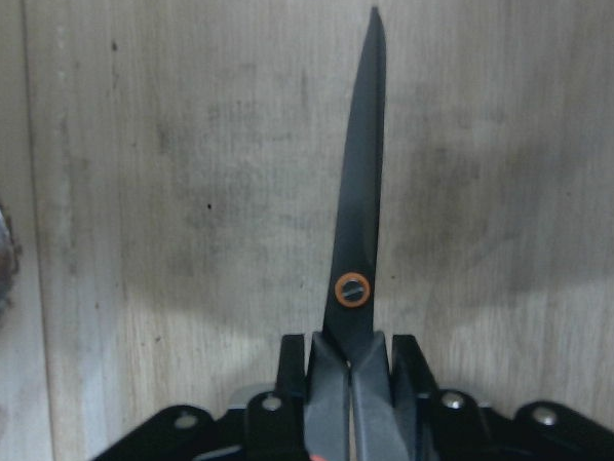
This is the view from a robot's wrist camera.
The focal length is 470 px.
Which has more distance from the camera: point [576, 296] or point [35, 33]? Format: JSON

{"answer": "point [576, 296]"}

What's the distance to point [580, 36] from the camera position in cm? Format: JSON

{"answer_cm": 16.4}

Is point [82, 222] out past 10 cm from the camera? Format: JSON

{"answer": true}

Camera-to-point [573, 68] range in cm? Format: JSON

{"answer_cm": 16.5}

